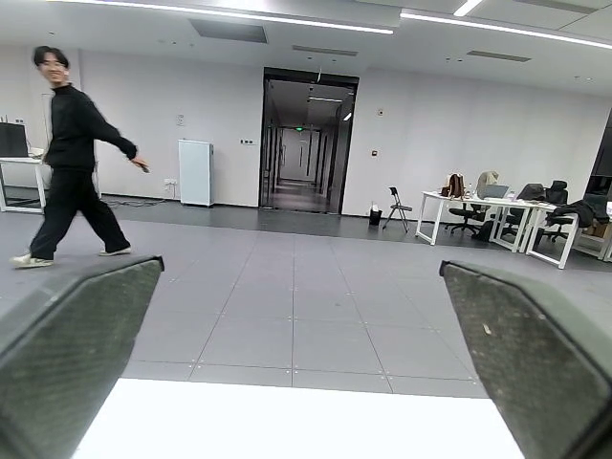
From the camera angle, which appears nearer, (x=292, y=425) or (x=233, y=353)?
(x=292, y=425)

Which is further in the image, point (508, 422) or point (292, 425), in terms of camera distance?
point (292, 425)

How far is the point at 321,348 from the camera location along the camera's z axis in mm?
1476

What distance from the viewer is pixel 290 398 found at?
378 mm

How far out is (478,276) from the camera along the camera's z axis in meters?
0.079

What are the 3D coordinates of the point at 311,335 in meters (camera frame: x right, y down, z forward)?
(0.035, 0.487, 1.577)

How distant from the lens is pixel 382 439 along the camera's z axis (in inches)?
13.14

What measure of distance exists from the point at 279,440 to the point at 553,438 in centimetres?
33.0

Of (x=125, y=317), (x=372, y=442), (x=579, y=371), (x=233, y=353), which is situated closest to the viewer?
(x=579, y=371)

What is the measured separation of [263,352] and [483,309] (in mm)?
1437

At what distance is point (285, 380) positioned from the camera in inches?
49.07

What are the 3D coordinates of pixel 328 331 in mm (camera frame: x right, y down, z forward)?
(132, 480, 1622)

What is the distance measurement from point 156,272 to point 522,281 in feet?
0.339

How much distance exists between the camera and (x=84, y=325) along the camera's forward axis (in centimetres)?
6.3

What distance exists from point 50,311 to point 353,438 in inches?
14.21

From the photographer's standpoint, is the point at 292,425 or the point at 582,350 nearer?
the point at 582,350

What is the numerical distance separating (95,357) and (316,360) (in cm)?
141.9

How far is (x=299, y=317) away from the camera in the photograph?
1727mm

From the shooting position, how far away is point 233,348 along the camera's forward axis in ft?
4.631

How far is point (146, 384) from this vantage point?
377 millimetres

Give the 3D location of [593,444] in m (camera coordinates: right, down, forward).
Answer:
(0.049, 0.034, 0.047)

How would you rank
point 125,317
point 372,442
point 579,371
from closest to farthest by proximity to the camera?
1. point 579,371
2. point 125,317
3. point 372,442
